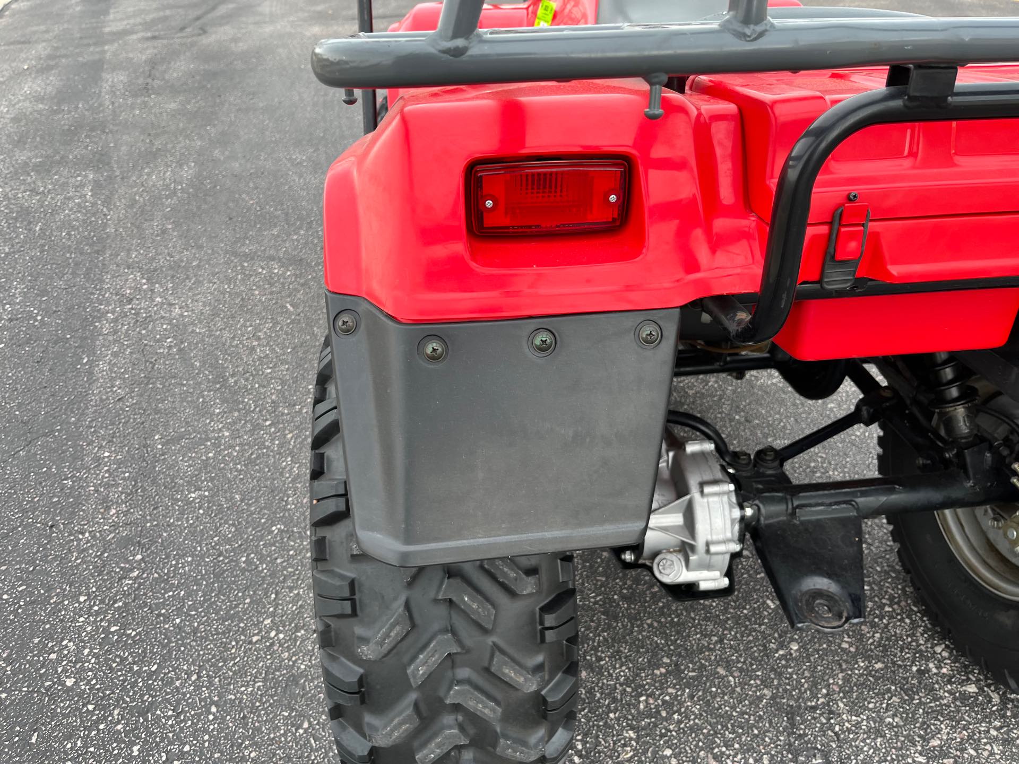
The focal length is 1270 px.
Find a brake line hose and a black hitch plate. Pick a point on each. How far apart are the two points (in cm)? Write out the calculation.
Brake line hose: pixel (703, 431), depth ≈ 140.0 cm
Black hitch plate: pixel (814, 565), depth ≈ 134.0 cm
Difference across the image ≈ 17.6 cm
Depth difference = 140.0 − 134.0 = 6.0 cm
Straight-line distance = √(difference across the image² + depth difference²) = √(17.6² + 6.0²) = 18.6 cm
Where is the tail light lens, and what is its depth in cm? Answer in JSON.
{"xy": [547, 196], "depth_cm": 99.8}
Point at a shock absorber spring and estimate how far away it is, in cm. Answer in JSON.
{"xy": [953, 397], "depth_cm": 131.9}
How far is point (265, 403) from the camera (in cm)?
197.5
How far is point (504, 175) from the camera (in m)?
0.988
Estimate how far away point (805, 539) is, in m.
1.361
